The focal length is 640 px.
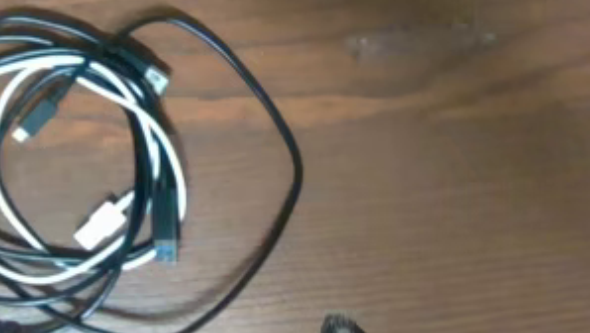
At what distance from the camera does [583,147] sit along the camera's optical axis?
0.394 m

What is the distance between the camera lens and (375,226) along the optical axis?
367 mm

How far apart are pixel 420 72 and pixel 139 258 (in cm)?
18.5

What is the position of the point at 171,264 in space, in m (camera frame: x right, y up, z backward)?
(-0.067, -0.053, -0.342)

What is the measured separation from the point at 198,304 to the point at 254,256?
0.039m

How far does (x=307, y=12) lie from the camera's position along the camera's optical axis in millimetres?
364

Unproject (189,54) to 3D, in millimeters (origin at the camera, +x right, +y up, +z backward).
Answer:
(-58, 61, -349)

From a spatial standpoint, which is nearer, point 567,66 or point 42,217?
point 42,217

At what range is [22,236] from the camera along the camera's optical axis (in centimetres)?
32.6

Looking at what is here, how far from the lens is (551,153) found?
15.34 inches

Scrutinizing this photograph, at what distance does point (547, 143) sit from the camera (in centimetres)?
39.0

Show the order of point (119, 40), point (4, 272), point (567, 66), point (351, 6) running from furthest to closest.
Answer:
point (567, 66) → point (351, 6) → point (119, 40) → point (4, 272)

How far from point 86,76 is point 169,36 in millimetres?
51

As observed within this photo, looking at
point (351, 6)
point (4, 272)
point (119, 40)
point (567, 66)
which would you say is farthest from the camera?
point (567, 66)

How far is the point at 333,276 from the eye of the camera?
0.361 m

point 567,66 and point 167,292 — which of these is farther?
point 567,66

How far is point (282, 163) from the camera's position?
357 mm

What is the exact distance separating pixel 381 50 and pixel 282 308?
151 millimetres

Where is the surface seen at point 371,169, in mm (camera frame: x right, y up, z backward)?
(39, -1, -368)

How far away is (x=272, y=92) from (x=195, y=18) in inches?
2.31

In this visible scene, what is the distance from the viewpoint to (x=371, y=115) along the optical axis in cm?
36.9

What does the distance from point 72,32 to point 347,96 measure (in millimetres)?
155

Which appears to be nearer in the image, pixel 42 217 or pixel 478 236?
pixel 42 217
